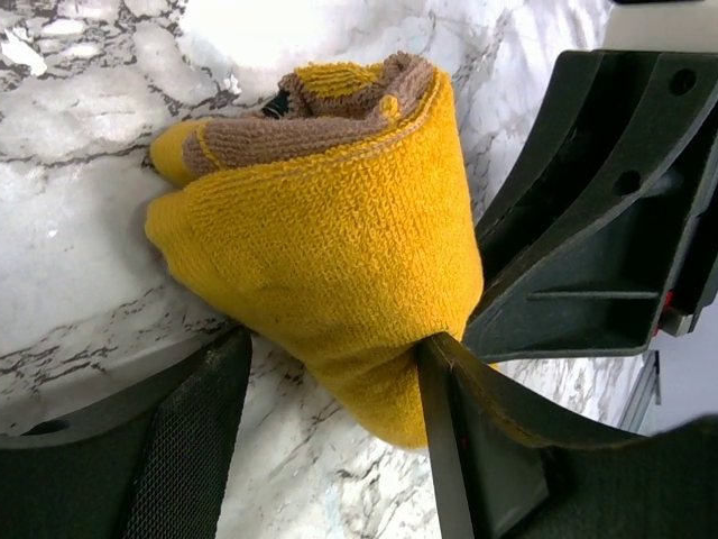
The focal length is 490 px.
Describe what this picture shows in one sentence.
A folded yellow and brown terry cloth item sits on a marble-patterned surface among the black fingers of a gripper.
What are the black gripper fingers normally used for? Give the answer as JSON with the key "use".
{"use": "grasping and holding objects"}
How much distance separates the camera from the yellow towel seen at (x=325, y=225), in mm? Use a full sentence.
From the lens, the yellow towel seen at (x=325, y=225) is about 105 millimeters away.
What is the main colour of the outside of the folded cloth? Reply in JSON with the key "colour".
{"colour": "yellow"}
